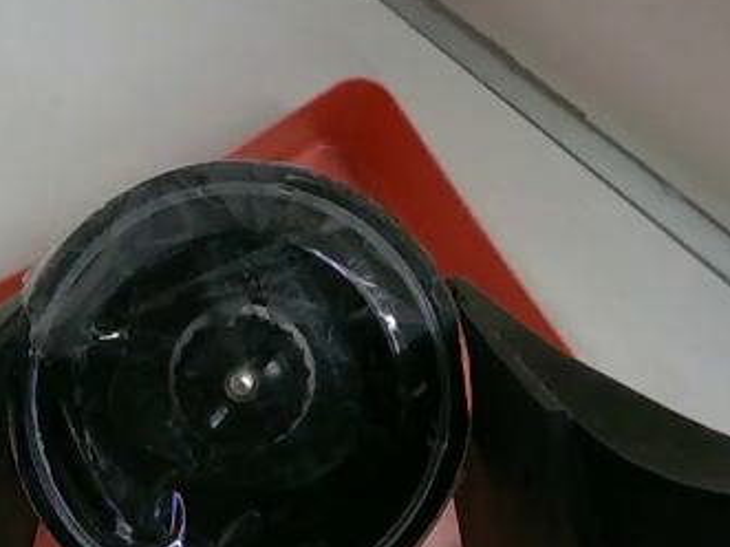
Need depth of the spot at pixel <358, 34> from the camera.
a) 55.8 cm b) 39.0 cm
b
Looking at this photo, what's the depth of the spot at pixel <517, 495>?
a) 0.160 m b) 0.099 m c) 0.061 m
b
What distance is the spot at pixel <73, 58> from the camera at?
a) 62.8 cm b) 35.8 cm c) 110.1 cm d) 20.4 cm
b
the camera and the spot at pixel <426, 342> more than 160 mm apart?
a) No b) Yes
a
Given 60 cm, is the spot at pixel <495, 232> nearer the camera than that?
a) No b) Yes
b
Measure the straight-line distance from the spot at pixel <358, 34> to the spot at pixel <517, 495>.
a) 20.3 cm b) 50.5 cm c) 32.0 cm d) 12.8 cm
c
